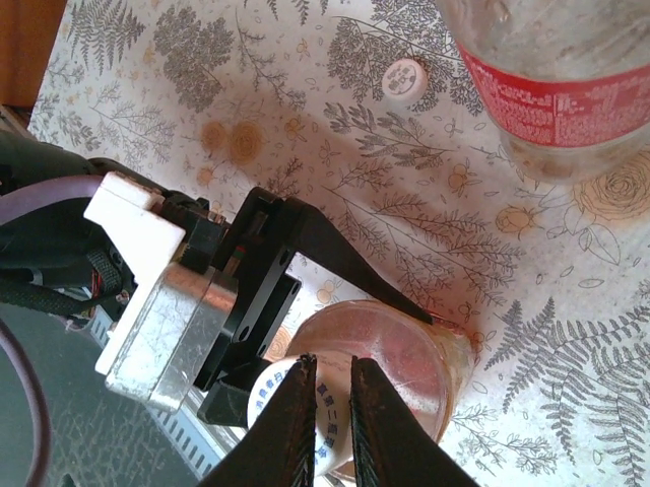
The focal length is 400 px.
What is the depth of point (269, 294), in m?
0.169
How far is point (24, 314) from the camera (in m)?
0.532
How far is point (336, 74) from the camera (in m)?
0.309
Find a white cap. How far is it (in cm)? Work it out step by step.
Location: (404, 81)
Endpoints: (389, 67), (420, 98)
Span in the image = sqrt((420 - 389)^2 + (98 - 67)^2) = 44 px
True span ≈ 3.1 cm
Distance from the camera = focal length * true span / span in the image = 400 * 3.1 / 44 = 28.2 cm
